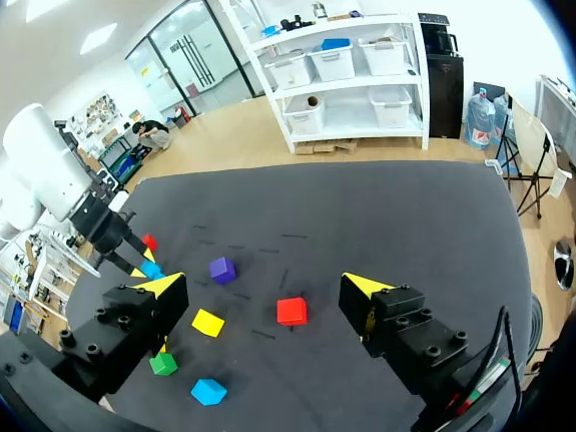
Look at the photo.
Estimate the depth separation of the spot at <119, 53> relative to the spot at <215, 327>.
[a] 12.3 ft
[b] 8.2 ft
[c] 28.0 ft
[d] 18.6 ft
[b]
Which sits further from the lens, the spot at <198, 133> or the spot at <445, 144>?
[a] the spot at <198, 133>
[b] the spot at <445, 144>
[a]
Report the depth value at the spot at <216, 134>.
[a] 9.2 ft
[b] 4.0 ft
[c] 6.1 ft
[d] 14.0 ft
[a]
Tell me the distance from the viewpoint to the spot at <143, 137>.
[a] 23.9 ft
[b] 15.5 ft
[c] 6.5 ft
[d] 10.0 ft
[d]
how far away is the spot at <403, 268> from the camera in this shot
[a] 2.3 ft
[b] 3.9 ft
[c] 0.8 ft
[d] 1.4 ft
[c]
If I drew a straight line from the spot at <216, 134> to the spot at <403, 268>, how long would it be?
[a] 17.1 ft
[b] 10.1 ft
[b]
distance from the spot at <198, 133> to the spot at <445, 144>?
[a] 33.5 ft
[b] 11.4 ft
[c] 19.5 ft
[b]
